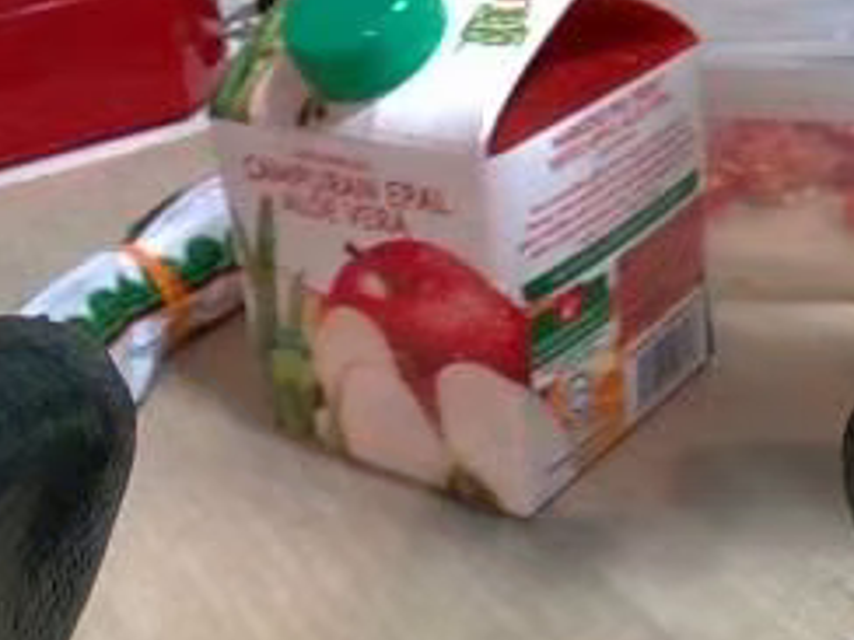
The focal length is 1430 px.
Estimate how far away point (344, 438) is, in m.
0.27
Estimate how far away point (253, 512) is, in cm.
26.1
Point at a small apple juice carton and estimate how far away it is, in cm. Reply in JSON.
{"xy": [460, 145], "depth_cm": 22.4}
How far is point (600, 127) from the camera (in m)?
0.24
